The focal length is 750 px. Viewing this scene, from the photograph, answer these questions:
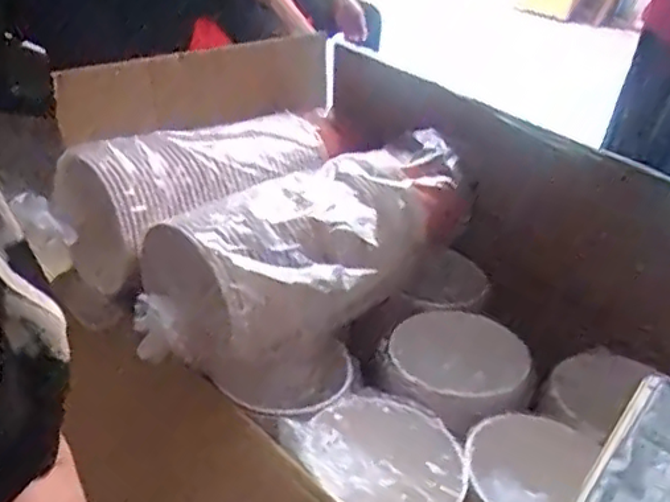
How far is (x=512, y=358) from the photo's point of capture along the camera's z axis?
33.40 inches

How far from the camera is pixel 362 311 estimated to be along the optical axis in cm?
82.7

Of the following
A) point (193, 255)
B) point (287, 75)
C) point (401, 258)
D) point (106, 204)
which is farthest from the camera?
point (287, 75)

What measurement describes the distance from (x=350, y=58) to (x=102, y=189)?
45.7cm

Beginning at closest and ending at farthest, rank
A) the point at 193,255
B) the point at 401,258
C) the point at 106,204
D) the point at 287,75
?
the point at 193,255
the point at 106,204
the point at 401,258
the point at 287,75

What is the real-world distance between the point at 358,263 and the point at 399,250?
0.089 meters

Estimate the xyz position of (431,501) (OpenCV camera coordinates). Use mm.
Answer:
(90, 235, 706)

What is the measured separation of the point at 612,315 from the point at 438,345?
1.269ft

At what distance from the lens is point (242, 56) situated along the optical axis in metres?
0.998

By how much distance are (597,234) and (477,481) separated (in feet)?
1.379

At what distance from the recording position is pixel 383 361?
2.839ft

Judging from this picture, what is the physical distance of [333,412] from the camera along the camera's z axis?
0.773 metres

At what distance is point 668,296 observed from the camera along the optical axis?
105.1 cm

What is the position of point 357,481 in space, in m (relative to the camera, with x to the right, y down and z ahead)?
(0.021, 0.218, 0.707)

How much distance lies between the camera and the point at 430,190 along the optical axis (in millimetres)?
872

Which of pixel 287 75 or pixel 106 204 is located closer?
pixel 106 204

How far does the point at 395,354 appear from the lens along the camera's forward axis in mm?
872

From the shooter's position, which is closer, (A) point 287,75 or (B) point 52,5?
(B) point 52,5

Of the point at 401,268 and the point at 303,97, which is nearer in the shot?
the point at 401,268

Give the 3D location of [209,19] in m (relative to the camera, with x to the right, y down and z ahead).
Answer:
(-0.250, -0.463, 1.476)

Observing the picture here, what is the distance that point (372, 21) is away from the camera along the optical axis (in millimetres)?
1863

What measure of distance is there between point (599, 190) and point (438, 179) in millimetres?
221

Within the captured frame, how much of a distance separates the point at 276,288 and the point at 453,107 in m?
0.326
